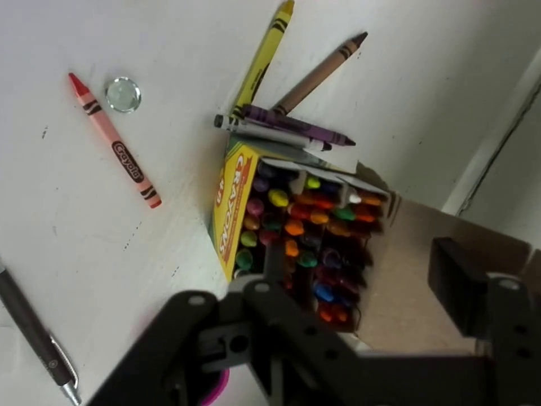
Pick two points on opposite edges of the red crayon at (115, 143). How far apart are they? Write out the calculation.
Physical span ≈ 9.2 cm
Endpoints: (68, 72), (157, 206)
Apparent span = √((157 − 68)² + (206 − 72)²) = 161 px
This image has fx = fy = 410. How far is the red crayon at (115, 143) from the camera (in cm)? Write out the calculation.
Distance from the camera = focal length × physical span ÷ apparent span = 410 × 9.2 ÷ 161 = 23.4 cm
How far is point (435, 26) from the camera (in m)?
0.30
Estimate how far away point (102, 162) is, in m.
0.26
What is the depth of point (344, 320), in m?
0.20
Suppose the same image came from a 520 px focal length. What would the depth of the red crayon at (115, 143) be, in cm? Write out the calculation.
Distance from the camera = focal length × physical span ÷ apparent span = 520 × 9.2 ÷ 161 = 29.7 cm
